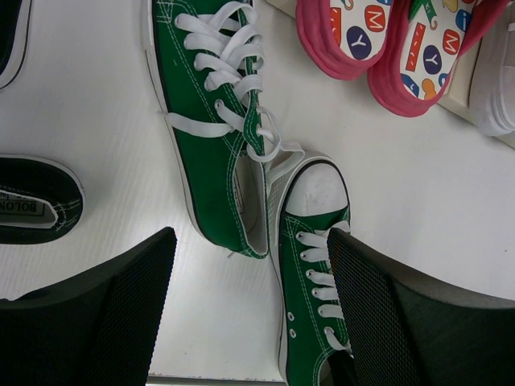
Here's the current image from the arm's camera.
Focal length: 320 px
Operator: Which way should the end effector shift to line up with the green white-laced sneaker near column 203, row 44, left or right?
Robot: Left, as far as I can tell.
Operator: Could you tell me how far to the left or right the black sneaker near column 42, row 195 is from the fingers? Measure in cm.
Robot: Around 12.8 centimetres to the left.
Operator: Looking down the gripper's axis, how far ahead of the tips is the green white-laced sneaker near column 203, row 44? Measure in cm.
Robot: Something like 14.4 centimetres.
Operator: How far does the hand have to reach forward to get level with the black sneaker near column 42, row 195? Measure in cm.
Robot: Something like 4.1 centimetres.
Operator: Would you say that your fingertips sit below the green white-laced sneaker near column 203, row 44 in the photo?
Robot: Yes.
